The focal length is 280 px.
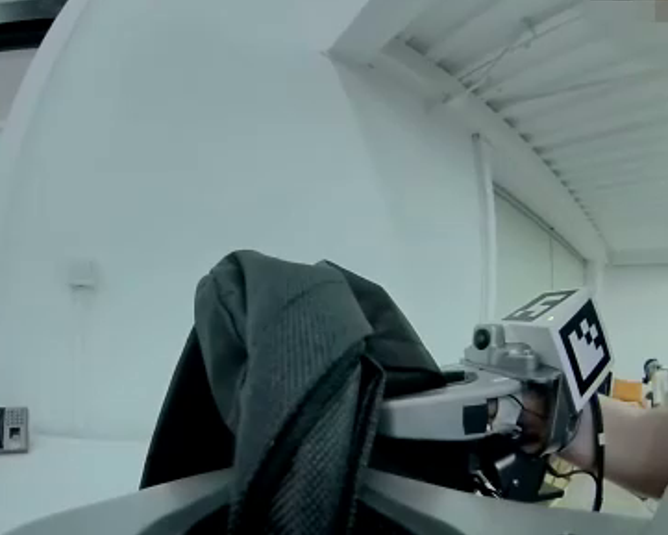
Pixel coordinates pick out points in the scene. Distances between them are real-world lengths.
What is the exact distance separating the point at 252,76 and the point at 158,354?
1110mm

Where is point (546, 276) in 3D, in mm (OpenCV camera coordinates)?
(2226, -1, 2672)

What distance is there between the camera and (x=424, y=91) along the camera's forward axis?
5.034 feet

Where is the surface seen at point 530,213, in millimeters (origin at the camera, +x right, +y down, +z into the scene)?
(1884, -582, 2542)

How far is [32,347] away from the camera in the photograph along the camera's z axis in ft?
1.685

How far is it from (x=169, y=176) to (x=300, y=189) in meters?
0.470

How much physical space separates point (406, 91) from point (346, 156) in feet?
2.286

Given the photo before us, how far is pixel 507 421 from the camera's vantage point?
17.5cm

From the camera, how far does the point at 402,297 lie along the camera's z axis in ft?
4.182

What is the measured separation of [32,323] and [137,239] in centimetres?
41.9

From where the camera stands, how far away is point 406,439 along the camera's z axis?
0.171 meters

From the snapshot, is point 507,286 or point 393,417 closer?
point 393,417

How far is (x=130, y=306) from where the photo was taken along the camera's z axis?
0.704 metres

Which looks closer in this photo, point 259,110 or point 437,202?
point 259,110

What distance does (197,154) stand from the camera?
34.85 inches

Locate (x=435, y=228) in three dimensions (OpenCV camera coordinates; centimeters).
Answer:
(52.6, -21.0, 146.9)

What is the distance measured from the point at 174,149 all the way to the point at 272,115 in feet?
1.325

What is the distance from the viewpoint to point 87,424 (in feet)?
1.800

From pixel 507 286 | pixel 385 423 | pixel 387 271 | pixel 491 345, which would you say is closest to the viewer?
pixel 385 423

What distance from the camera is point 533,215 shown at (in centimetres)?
258.9

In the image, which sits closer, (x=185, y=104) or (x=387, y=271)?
(x=185, y=104)

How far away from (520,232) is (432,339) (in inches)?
67.72

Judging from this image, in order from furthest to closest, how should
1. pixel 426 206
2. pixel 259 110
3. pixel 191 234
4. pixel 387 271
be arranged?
pixel 426 206, pixel 387 271, pixel 259 110, pixel 191 234
